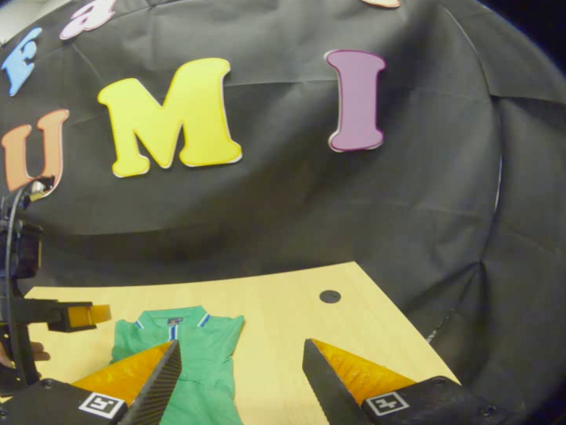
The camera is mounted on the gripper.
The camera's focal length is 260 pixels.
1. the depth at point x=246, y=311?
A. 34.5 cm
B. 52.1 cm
B
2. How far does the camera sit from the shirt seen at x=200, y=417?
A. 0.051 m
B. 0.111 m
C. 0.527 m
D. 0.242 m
D
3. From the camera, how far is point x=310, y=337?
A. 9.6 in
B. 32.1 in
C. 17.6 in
C
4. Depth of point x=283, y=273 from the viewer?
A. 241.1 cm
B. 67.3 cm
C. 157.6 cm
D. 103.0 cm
B
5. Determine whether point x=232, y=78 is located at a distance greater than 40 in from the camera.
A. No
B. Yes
A
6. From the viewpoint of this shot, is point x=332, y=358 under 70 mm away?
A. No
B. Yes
A
